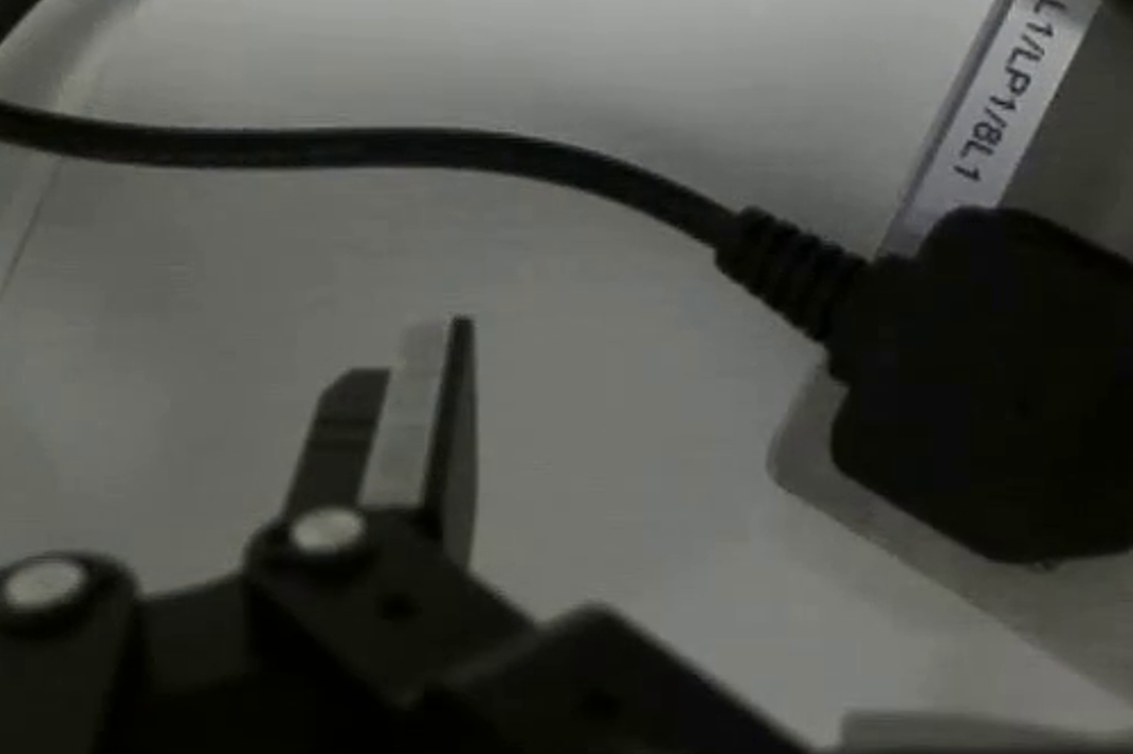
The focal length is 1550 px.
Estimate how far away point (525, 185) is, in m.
0.28
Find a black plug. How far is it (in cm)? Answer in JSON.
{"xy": [1025, 407], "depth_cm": 21.9}
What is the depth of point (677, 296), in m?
0.26
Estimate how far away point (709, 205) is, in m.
0.25
